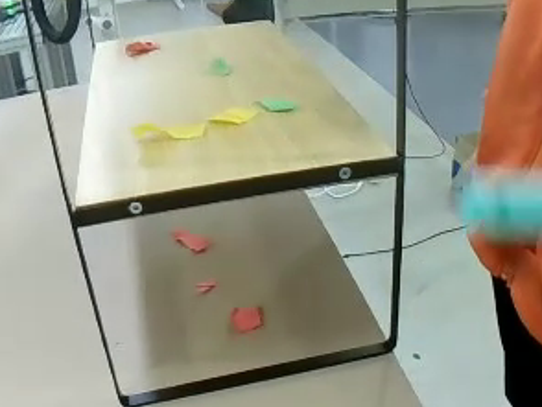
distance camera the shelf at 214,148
About 43.7 cm
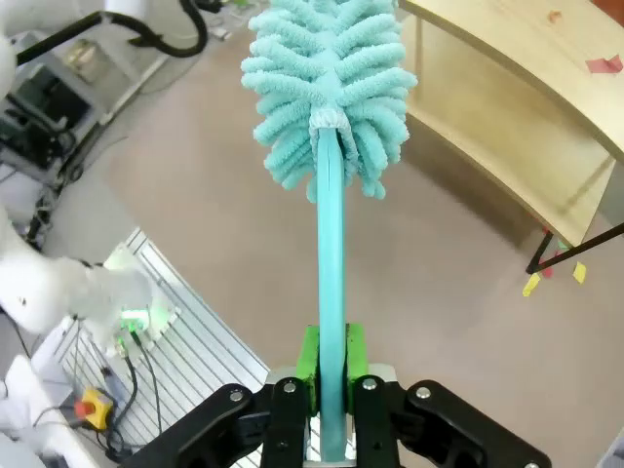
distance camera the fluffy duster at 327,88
About 11.6 cm
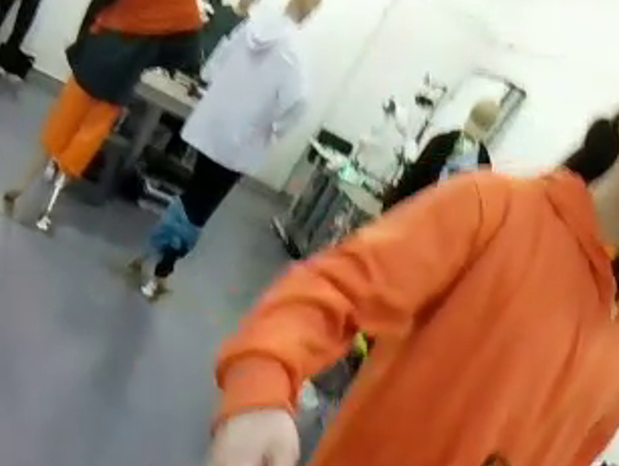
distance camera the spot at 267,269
About 495.4 cm
